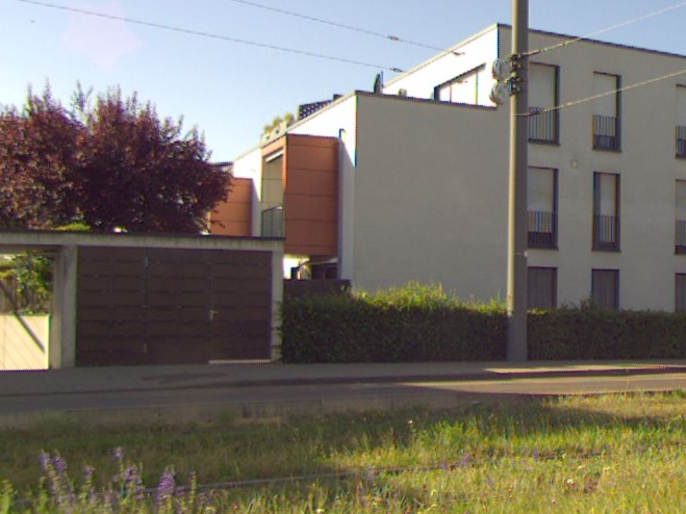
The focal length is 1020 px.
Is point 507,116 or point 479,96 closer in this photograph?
point 507,116

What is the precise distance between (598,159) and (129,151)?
43.2ft

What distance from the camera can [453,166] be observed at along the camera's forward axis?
1114 inches

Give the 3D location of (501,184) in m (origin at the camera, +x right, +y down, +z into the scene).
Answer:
(4.53, -1.98, 28.99)

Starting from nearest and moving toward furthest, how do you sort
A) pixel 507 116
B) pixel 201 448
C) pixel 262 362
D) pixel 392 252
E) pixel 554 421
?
1. pixel 201 448
2. pixel 554 421
3. pixel 262 362
4. pixel 507 116
5. pixel 392 252

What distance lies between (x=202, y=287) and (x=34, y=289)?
23.8 feet

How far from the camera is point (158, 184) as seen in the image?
2846cm

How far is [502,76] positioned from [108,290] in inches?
393

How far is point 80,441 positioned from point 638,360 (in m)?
15.0

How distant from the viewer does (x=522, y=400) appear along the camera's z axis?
45.7 feet

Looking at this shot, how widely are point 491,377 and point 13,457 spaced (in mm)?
10041

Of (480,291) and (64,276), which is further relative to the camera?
(480,291)

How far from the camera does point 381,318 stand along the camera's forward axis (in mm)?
23264

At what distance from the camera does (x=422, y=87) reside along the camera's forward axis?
34068 millimetres

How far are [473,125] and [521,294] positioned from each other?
6.29m

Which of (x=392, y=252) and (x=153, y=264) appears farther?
(x=392, y=252)

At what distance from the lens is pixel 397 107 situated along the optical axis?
27796mm

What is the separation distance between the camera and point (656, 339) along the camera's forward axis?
2605cm

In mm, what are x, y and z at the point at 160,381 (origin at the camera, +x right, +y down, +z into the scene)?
(-3044, 2068, 18590)

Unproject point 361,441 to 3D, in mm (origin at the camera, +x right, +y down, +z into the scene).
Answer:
(196, 1698, 9942)

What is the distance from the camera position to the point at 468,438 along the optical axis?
9.95m

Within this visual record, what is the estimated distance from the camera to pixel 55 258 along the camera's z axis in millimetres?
21444

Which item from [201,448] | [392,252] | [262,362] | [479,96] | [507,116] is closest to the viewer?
[201,448]
